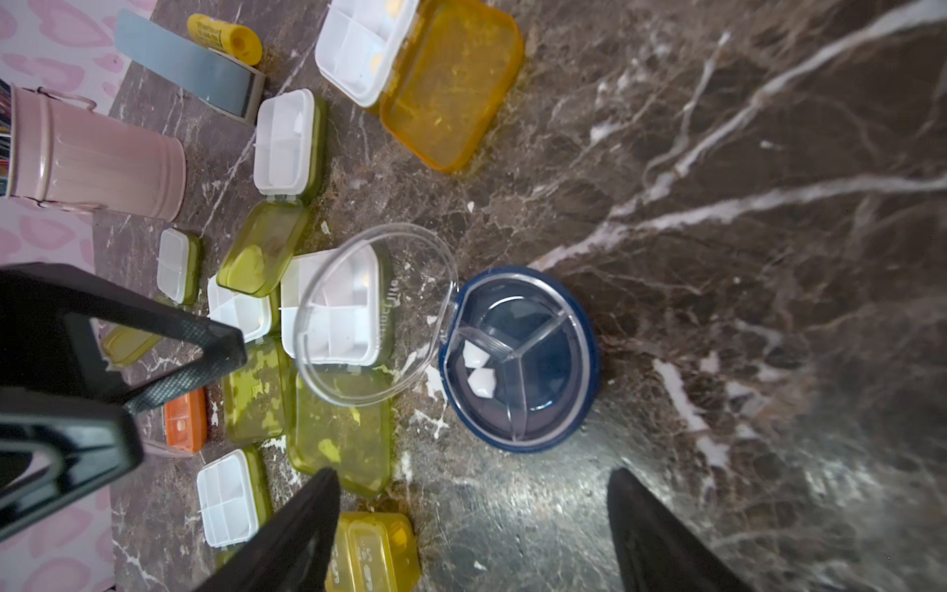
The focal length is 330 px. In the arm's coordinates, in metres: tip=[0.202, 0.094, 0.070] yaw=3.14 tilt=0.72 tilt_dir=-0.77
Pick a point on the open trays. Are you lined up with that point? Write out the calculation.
Open trays: at (283, 143)
Where the gripper would land if lowered straight down: (534, 432)
Gap right in the image ≈ -0.185 m
Gap up in the image ≈ 0.152 m
Image right, in the arm's axes = (cos(yaw), sin(yaw)) = (cos(3.14), sin(3.14)) = (-1.000, 0.002)
Image up, in the arm's axes = (-sin(yaw), cos(yaw)) = (-0.002, -1.000)
Move = gap right * image right + gap up * image up = -0.185 * (-1.000, 0.002) + 0.152 * (-0.002, -1.000) = (0.185, -0.152) m
Goal = tip + move = (0.202, 0.094) + (0.185, -0.152) = (0.387, -0.058) m
Length of the move = sqrt(0.185^2 + (-0.152)^2) = 0.239 m
Lined up (within 0.02 m)? 0.239 >= 0.02, so no
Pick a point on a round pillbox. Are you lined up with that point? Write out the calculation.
Round pillbox: at (533, 369)
Where the gripper would land if lowered straight down: (534, 432)
Gap right in the image ≈ -0.003 m
Gap up in the image ≈ 0.022 m
Image right, in the arm's axes = (cos(yaw), sin(yaw)) = (cos(3.14), sin(3.14)) = (-1.000, 0.002)
Image up, in the arm's axes = (-sin(yaw), cos(yaw)) = (-0.002, -1.000)
Move = gap right * image right + gap up * image up = -0.003 * (-1.000, 0.002) + 0.022 * (-0.002, -1.000) = (0.003, -0.022) m
Goal = tip + move = (0.202, 0.094) + (0.003, -0.022) = (0.205, 0.072) m
Length of the move = sqrt(0.003^2 + (-0.022)^2) = 0.022 m
Lined up (within 0.02 m)? 0.022 >= 0.02, so no
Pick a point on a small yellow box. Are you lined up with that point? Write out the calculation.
Small yellow box: at (374, 554)
Where the gripper would land if lowered straight down: (534, 432)
Gap right in the image ≈ -0.085 m
Gap up in the image ≈ -0.075 m
Image right, in the arm's axes = (cos(yaw), sin(yaw)) = (cos(3.14), sin(3.14)) = (-1.000, 0.002)
Image up, in the arm's axes = (-sin(yaw), cos(yaw)) = (-0.002, -1.000)
Move = gap right * image right + gap up * image up = -0.085 * (-1.000, 0.002) + (-0.075) * (-0.002, -1.000) = (0.085, 0.075) m
Goal = tip + move = (0.202, 0.094) + (0.085, 0.075) = (0.287, 0.169) m
Length of the move = sqrt(0.085^2 + 0.075^2) = 0.113 m
Lined up (within 0.02 m)? 0.113 >= 0.02, so no
